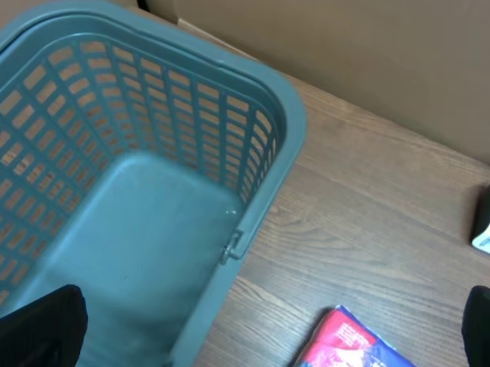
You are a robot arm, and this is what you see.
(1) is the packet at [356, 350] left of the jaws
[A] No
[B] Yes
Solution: A
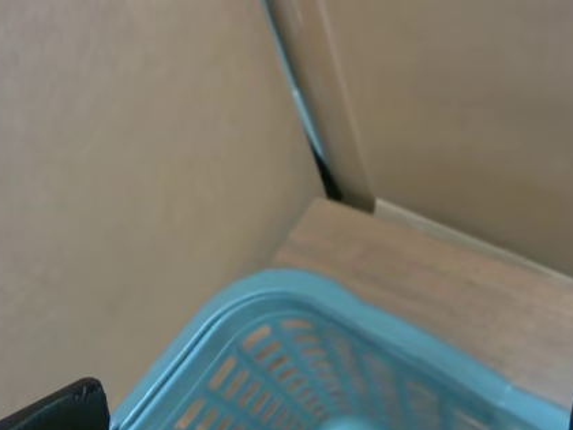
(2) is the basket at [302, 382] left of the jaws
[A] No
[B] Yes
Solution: B
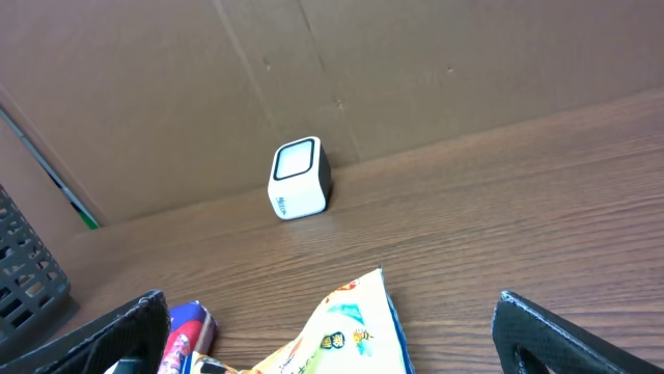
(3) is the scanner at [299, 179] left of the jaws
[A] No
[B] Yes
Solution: B
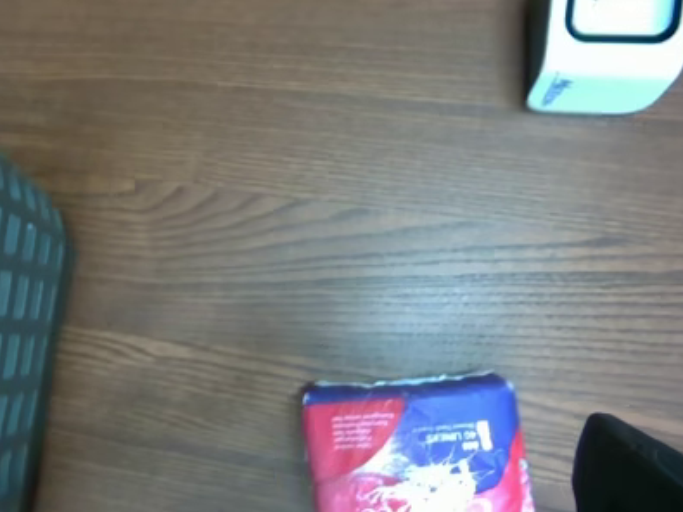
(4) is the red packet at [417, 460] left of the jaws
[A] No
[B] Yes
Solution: A
